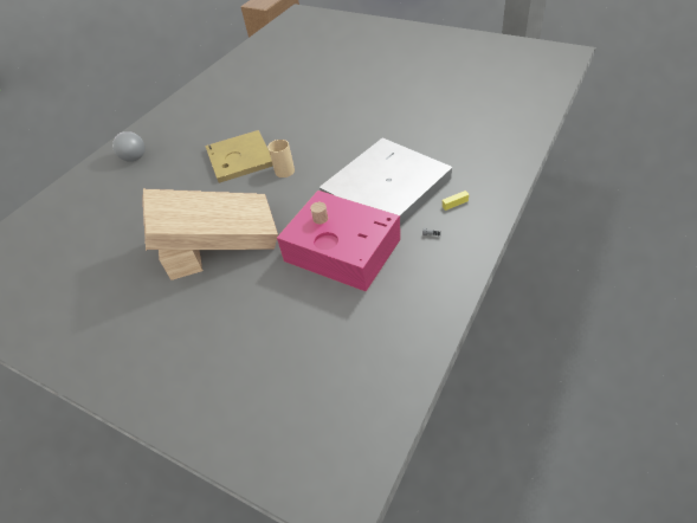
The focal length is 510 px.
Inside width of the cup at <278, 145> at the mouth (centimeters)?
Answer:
4.3
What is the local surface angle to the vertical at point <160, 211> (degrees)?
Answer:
68
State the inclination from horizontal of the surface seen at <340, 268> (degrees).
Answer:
90
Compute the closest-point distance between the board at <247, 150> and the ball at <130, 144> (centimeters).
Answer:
14.1
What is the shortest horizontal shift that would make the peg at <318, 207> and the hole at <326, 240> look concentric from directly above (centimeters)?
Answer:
6.0
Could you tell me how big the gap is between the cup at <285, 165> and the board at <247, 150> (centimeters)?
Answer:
1.2
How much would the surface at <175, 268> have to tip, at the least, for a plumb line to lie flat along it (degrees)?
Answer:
0
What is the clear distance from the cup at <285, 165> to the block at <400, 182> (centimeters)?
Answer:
11.0
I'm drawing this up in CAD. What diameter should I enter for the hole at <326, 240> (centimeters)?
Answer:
4.4
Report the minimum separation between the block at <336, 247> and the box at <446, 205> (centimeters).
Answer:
11.9
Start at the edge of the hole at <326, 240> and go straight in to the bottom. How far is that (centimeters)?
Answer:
0.8
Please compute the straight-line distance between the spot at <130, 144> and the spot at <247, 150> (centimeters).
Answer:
26.7
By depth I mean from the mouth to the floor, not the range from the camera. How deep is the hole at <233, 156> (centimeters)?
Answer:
0.3
